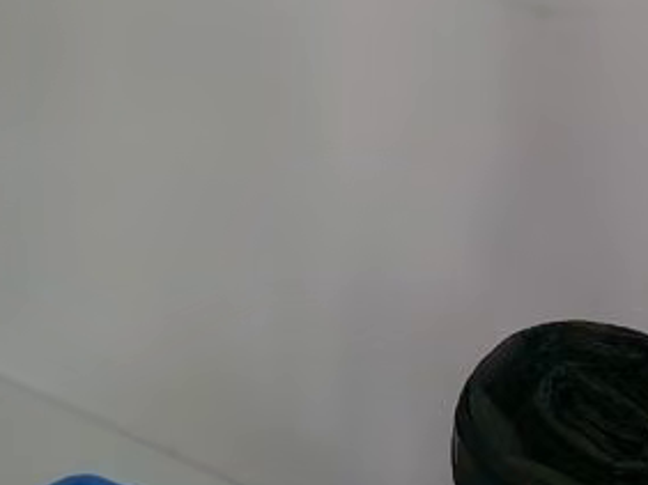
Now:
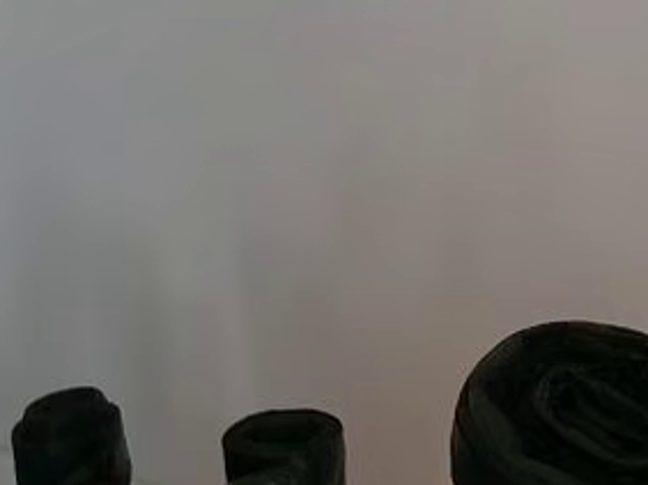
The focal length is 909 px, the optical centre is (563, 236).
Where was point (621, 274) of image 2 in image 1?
out of view
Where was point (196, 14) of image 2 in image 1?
[559, 101]
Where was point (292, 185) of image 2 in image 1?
[640, 284]
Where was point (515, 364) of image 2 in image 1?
on the gripper
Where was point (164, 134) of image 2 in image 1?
[510, 220]
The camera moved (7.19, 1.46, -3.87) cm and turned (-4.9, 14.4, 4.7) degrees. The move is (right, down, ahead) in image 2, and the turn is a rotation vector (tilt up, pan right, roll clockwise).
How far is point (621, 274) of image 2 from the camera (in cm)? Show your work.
Same point in image 1: out of view, so can't triangulate
Depth by eye ≈ 47.3 cm
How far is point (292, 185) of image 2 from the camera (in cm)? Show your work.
Same point in image 1: (640, 284)
Lens distortion: small
Without the rotation = (640, 284) rotated by (4.9, -14.4, -4.7) degrees = (411, 209)
Disparity in x = 411 - 292 = 119 px
Pixels from centre = 411 - 563 = -152 px
Depth = (focal length · move right - pixels from centre · move ahead) / disparity = (909 · 7.19 - (-152) · (-3.87)) / 119 = (6535.71 - 588.24) / 119 = 5947.47 / 119 = 50.0 cm
